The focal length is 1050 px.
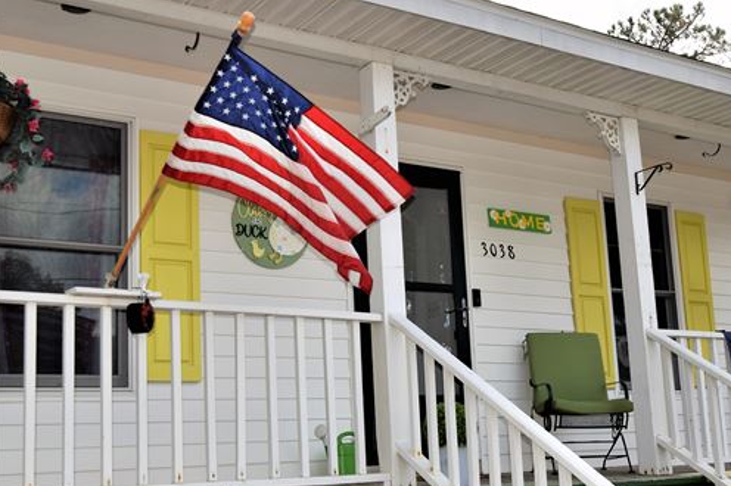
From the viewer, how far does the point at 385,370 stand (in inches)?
184

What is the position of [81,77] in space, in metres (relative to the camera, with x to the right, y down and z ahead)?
(-1.46, -0.85, 5.40)

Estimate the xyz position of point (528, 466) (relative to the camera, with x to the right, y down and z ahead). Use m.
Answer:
(1.04, 1.42, 6.63)

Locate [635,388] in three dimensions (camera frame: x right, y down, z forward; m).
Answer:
(1.48, 0.79, 5.68)

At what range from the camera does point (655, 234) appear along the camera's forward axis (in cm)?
795

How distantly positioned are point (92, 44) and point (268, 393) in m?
2.09

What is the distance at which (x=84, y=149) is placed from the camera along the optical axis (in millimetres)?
5405

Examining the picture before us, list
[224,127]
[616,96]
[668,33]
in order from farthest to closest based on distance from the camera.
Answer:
[668,33], [616,96], [224,127]

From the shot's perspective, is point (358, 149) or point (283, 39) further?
point (283, 39)

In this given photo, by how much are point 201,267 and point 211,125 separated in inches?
78.9

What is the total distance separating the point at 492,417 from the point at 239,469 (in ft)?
3.39

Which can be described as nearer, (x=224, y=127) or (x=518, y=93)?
(x=224, y=127)

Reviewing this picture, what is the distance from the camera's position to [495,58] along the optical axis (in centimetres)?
519

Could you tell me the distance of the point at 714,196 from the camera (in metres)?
8.23

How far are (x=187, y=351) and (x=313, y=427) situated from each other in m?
0.94

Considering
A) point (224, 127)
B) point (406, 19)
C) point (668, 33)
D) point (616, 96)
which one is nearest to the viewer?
point (224, 127)

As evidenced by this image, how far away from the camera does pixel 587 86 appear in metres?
5.62

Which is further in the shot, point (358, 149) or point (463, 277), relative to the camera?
point (463, 277)

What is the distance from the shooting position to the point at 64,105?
17.4 feet

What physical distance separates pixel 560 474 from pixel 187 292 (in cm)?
246

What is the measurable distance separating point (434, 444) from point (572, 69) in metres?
2.14

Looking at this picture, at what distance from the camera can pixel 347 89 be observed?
6.06 metres

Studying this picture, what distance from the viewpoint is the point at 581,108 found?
5751 mm
